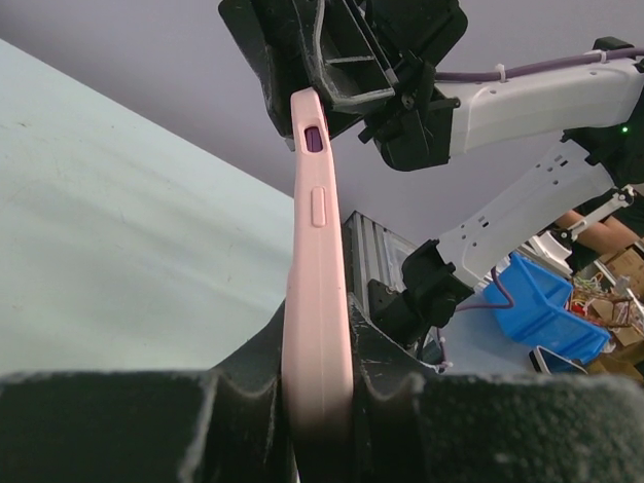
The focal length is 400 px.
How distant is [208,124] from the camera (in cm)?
73.4

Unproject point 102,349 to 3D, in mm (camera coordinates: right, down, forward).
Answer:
(-187, 93, 342)

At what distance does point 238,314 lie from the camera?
1.494ft

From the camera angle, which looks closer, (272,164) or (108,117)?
(108,117)

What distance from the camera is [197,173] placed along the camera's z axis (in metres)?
0.622

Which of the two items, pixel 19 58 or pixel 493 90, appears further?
pixel 19 58

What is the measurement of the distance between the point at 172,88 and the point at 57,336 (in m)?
0.508

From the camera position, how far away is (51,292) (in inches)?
13.94

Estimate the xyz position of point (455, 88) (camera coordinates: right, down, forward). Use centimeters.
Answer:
(11.6, -13.3, 34.9)

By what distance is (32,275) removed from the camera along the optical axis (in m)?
0.356

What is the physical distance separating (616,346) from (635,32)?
336.4cm

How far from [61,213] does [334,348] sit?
44.7 cm

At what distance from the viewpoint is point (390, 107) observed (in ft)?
1.065

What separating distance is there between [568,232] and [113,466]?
5.310 feet

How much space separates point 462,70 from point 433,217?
295 mm

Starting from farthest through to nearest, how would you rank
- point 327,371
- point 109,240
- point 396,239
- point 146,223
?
point 396,239 → point 146,223 → point 109,240 → point 327,371

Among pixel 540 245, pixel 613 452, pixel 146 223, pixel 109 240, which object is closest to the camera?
pixel 613 452

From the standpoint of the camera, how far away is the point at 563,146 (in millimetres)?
433

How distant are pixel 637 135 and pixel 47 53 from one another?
2.742 ft

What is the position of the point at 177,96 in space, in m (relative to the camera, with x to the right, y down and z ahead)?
(-0.253, -0.255, 0.707)

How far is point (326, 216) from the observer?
0.096 metres

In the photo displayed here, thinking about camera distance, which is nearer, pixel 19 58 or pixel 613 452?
pixel 613 452

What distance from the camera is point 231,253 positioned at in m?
0.529
